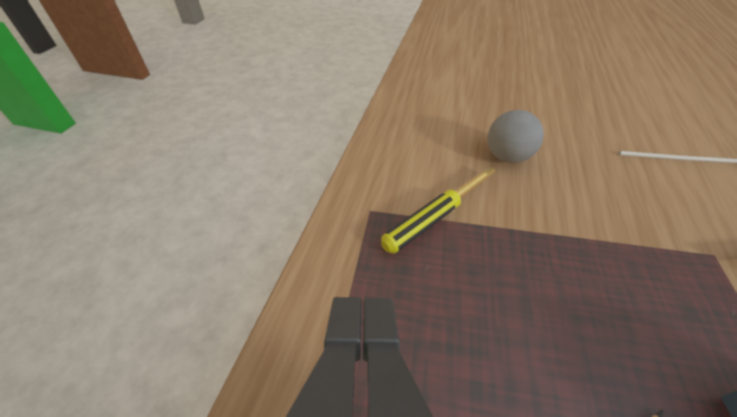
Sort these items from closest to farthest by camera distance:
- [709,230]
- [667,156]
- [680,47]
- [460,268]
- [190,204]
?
1. [460,268]
2. [709,230]
3. [667,156]
4. [680,47]
5. [190,204]

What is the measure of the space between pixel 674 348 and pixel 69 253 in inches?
60.38

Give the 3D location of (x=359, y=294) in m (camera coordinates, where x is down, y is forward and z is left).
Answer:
(0.053, 0.217, 0.006)

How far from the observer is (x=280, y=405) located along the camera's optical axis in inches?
6.95

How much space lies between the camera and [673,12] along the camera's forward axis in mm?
539

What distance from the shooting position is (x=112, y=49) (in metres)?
1.89

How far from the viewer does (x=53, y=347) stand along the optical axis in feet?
3.18

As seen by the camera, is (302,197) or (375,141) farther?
(302,197)

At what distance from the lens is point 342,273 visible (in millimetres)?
229

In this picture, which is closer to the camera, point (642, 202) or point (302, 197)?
point (642, 202)

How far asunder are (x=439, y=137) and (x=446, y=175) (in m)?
0.05

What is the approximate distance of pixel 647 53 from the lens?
44.4 centimetres

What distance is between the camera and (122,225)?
1265 mm

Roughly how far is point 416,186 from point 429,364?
13.8cm

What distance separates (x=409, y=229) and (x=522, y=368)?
0.331 feet

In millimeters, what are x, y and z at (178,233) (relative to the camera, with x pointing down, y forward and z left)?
(87, 1238, 667)

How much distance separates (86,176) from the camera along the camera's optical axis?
144.3cm
